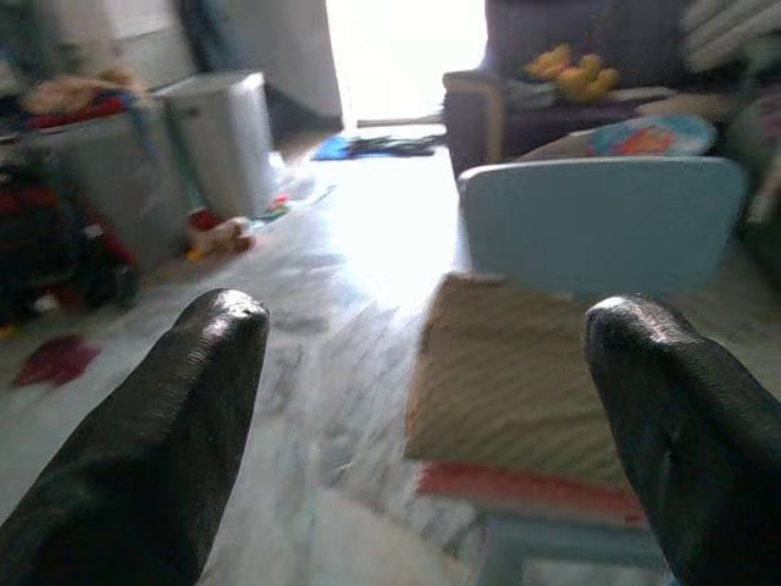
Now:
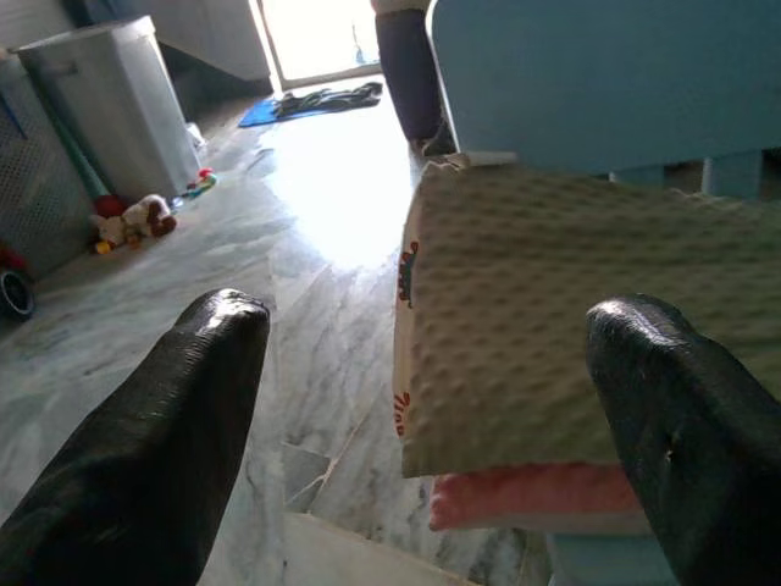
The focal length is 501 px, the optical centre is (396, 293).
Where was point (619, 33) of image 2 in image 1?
[575, 213]
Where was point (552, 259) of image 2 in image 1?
[514, 345]
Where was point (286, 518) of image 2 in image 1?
[317, 489]
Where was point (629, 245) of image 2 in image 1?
[563, 344]
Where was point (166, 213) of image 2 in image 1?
[247, 233]
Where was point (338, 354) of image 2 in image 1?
[372, 375]
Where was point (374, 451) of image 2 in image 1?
[388, 452]
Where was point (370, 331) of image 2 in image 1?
[400, 360]
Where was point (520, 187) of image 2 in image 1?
[504, 296]
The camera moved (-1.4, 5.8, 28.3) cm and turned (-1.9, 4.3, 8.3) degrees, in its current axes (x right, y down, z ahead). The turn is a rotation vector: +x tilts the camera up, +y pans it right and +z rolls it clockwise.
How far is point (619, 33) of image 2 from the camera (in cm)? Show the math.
Same point in image 1: (575, 213)
Lens distortion: small
With the camera's turn undone = (575, 213) rotated by (1.9, -4.3, -8.3) degrees = (521, 176)
Disparity in y = 176 - 33 = 143 px
Pixels from centre = 176 - 293 = -117 px
Depth = (focal length × move down - pixels from centre × move ahead) / disparity = (501 × 5.8 - (-117) × 28.3) / 143 = (2905.8 - (-3311.1)) / 143 = 6216.9 / 143 = 43.5 cm
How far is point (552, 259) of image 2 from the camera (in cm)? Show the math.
Same point in image 1: (514, 345)
Lens distortion: small
With the camera's turn undone = (514, 345) rotated by (1.9, -4.3, -8.3) degrees = (480, 313)
Disparity in x = 480 - 552 = -72 px
Pixels from centre = 480 - 396 = 84 px
Depth = (focal length × move right - pixels from centre × move ahead) / disparity = (501 × (-1.4) - 84 × 28.3) / (-72) = (-701.4 - 2377.2) / (-72) = -3078.6 / (-72) = 42.8 cm
